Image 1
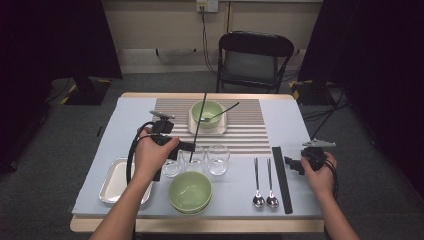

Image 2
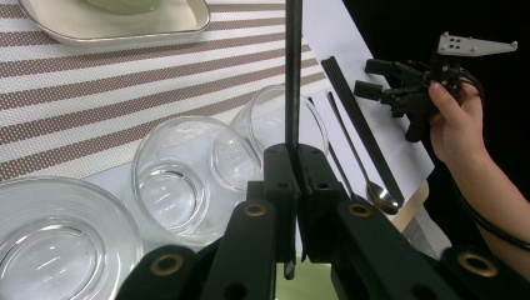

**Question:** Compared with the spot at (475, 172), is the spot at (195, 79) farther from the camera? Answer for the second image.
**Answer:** No.

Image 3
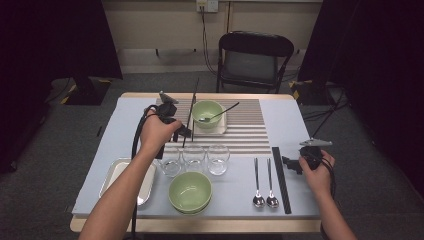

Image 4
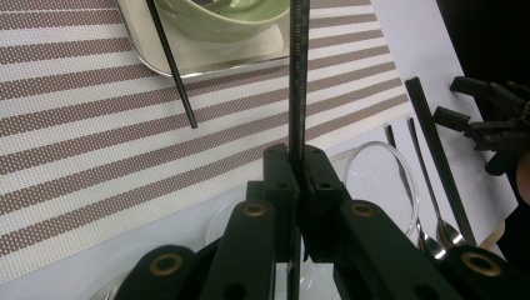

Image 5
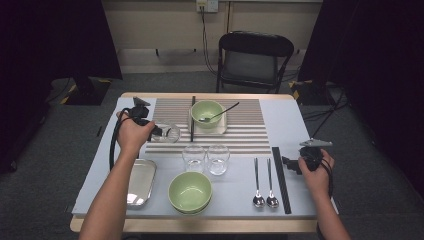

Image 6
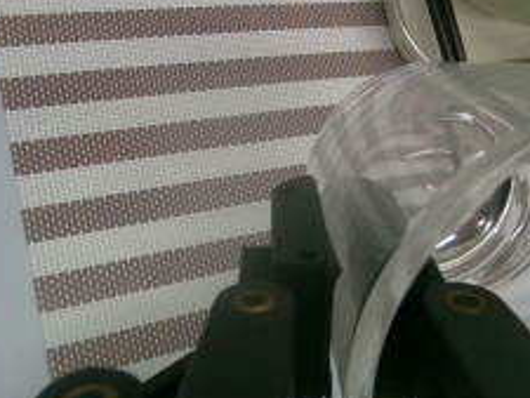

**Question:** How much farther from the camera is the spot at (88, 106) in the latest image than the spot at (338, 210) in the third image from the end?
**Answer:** 10.2 cm.

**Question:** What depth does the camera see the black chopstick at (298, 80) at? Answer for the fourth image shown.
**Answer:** 8.9 cm.

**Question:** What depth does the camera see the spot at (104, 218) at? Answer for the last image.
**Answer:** 17.4 cm.

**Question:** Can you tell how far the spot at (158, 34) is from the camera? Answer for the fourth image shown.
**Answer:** 19.7 cm.

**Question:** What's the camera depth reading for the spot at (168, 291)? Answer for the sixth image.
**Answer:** 17.7 cm.

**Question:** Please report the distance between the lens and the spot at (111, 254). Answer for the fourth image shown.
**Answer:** 17.8 cm.

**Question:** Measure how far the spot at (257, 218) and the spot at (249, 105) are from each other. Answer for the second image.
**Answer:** 12.7 cm.

